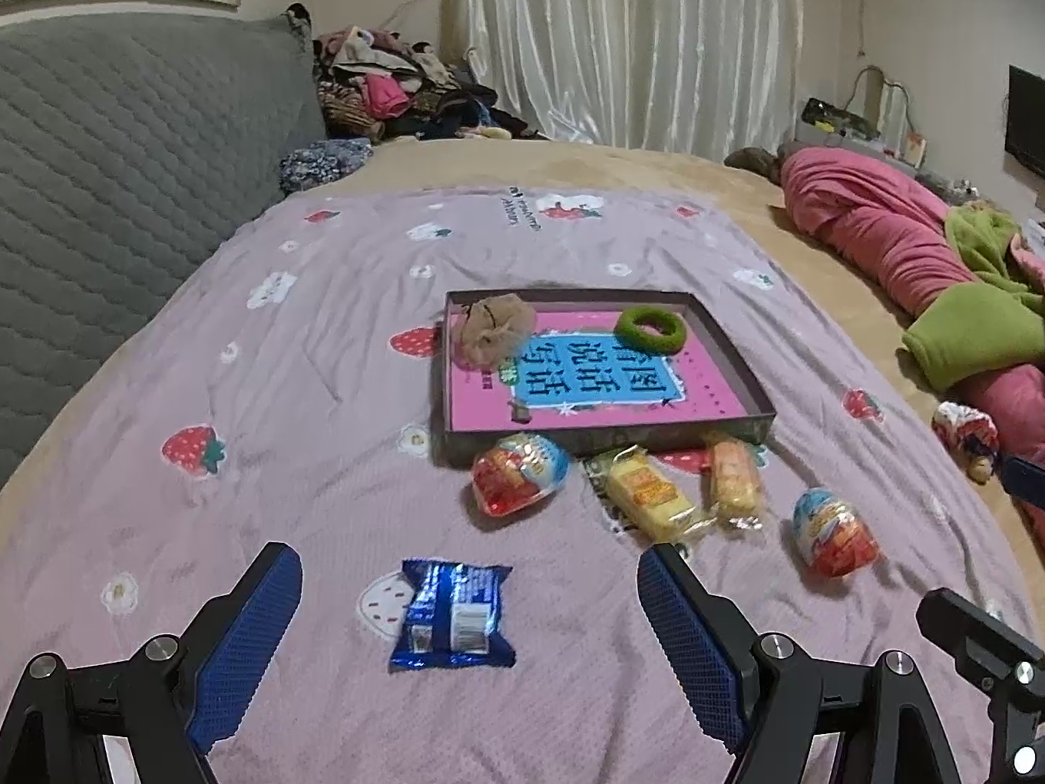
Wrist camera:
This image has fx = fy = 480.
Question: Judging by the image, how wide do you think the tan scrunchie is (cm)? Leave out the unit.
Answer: 6.8

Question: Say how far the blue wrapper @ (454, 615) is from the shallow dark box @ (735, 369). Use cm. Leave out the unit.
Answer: 38.7

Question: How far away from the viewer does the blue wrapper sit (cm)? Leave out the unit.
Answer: 26.1

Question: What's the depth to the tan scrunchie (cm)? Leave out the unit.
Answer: 47.2

